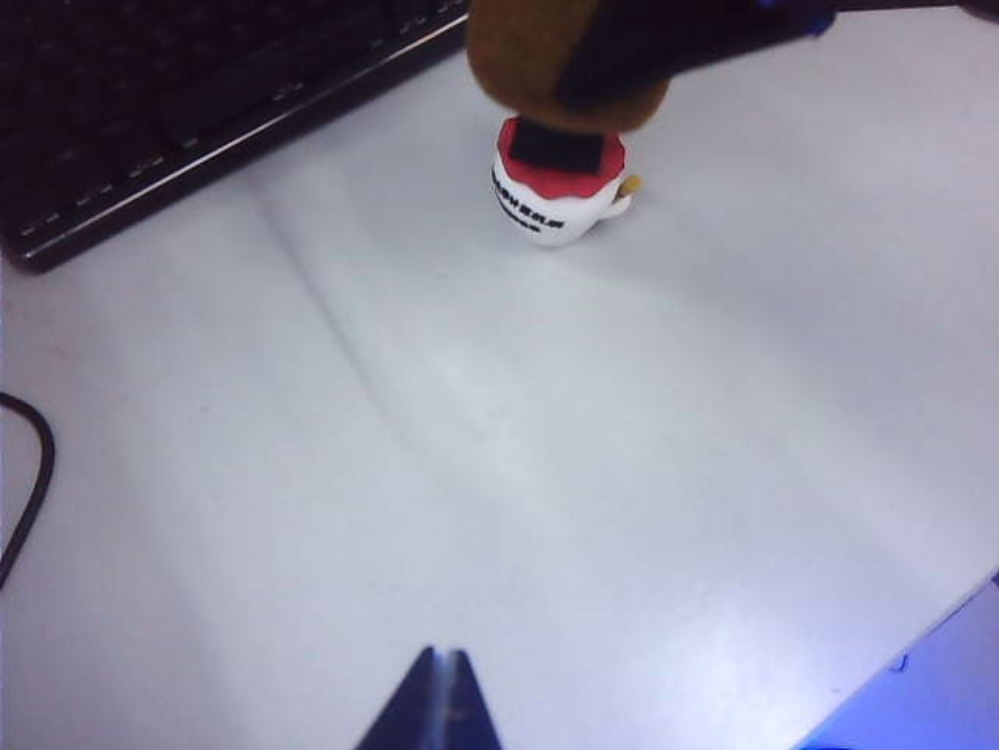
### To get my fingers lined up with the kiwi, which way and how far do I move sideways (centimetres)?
Right 1.9 cm

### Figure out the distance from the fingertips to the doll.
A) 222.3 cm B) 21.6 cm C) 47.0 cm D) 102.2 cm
B

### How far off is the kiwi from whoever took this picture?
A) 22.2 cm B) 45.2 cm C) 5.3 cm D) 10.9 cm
A

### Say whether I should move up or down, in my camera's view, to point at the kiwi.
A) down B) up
B

